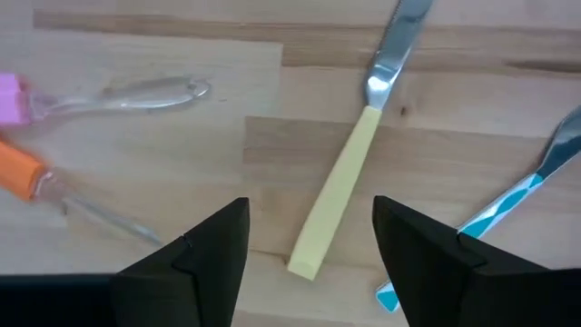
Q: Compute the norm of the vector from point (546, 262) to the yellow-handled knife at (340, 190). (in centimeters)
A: In the real scene, point (546, 262) and the yellow-handled knife at (340, 190) are separated by 13.4 centimeters, point to point.
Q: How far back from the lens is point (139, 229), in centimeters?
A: The camera sees point (139, 229) at a depth of 20.1 centimeters.
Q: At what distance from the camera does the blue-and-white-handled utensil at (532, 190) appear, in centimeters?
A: Relative to the camera, the blue-and-white-handled utensil at (532, 190) sits at a depth of 17.0 centimeters.
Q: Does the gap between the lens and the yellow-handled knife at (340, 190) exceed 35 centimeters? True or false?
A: false
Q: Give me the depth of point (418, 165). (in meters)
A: Looking through the camera, point (418, 165) is about 0.176 meters away.
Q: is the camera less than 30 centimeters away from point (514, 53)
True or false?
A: true
